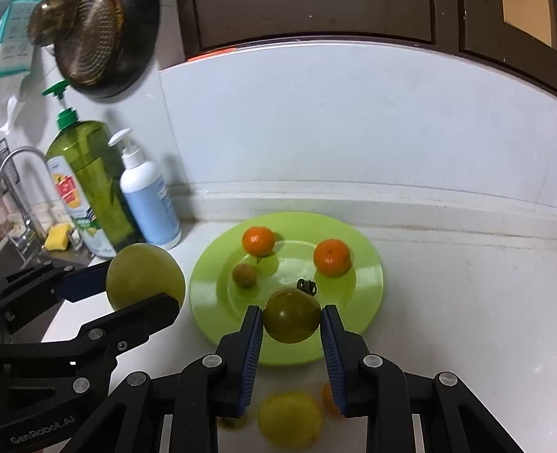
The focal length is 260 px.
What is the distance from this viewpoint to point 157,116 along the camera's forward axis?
32.7 centimetres

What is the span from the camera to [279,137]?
323 mm

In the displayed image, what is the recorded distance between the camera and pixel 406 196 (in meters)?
0.330

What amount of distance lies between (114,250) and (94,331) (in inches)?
12.30

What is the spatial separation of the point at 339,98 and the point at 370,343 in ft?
0.900

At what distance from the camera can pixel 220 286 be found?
11.43 inches

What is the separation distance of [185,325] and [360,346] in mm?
235

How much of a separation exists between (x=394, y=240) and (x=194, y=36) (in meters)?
0.429

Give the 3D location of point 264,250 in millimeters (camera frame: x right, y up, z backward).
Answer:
(-17, -29, -313)

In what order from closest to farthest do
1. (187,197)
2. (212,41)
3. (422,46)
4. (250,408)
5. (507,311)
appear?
(250,408)
(507,311)
(422,46)
(212,41)
(187,197)

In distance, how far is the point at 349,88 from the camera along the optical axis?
264mm

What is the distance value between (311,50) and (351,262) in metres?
0.255

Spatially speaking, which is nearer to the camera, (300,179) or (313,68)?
(313,68)

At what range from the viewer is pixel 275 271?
12.12 inches

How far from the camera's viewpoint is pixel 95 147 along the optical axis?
0.271m

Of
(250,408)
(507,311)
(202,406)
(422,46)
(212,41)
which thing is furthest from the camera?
(212,41)

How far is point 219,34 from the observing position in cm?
29.8

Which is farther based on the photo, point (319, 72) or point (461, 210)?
point (461, 210)

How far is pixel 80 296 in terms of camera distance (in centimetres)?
12.2

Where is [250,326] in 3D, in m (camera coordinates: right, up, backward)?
(-0.012, -0.041, -0.099)

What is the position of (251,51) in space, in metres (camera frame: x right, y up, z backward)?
(-0.034, 0.211, -0.255)

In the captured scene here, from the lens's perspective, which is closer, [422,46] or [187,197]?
[422,46]

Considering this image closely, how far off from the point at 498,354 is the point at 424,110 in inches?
11.69
